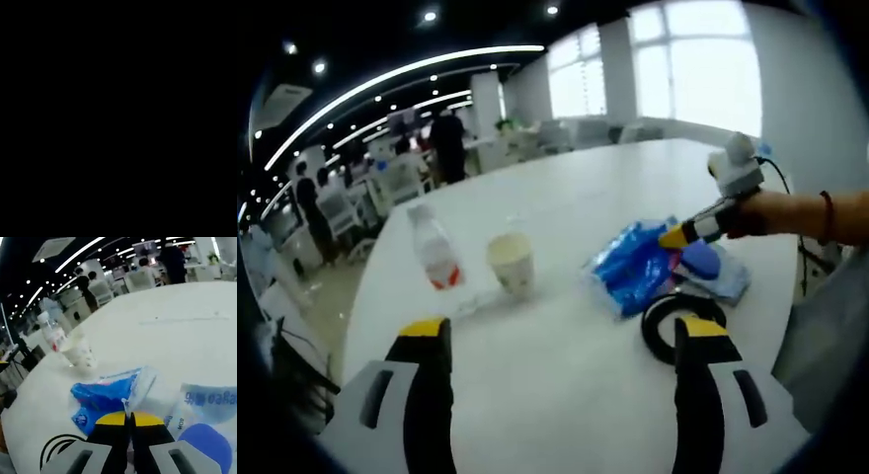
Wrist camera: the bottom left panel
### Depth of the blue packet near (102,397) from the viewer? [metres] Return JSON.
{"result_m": 0.139}

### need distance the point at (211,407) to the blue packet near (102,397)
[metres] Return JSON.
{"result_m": 0.131}

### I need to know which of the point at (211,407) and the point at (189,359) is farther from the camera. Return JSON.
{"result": "point at (189,359)"}

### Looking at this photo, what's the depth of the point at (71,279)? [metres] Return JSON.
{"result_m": 4.218}

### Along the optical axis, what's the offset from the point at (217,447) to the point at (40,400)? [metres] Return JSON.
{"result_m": 0.221}

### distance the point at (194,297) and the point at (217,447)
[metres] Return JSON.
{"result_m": 0.534}

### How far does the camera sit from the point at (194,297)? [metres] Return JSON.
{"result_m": 0.422}

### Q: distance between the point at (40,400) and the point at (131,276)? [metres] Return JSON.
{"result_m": 2.603}

